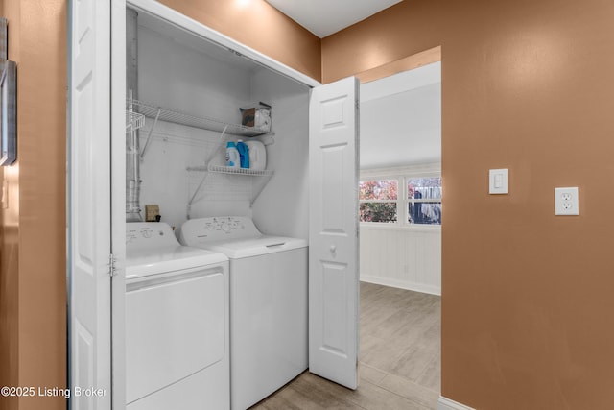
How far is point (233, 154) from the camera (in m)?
2.473
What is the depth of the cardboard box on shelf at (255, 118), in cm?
260.9
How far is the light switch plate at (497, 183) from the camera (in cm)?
162.3
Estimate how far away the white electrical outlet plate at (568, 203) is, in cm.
143.4
